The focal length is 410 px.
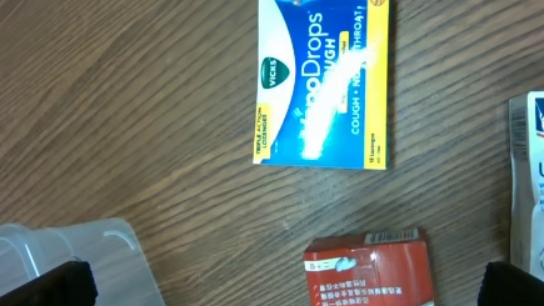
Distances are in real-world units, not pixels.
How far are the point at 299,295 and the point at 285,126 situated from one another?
0.12 metres

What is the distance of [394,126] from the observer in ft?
0.83

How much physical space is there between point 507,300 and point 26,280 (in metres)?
0.39

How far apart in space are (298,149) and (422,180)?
0.08 metres

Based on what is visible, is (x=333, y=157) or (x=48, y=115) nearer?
(x=333, y=157)

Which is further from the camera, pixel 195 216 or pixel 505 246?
pixel 195 216

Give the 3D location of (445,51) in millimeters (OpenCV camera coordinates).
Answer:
(106, -62, 242)

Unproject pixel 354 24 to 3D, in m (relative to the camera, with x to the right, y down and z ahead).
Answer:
(0.048, -0.075, 0.232)

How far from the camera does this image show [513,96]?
23.0 centimetres

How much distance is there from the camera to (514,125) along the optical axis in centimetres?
22.0

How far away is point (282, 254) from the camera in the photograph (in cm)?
28.0

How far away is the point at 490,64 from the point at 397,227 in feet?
0.37

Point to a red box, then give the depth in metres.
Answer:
[373, 300], 0.228 metres

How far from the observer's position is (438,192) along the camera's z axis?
0.804 feet

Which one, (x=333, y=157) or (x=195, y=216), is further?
(x=195, y=216)

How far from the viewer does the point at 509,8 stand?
9.02 inches

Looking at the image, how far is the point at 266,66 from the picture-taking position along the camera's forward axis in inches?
9.78

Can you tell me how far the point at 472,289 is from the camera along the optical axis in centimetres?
24.0
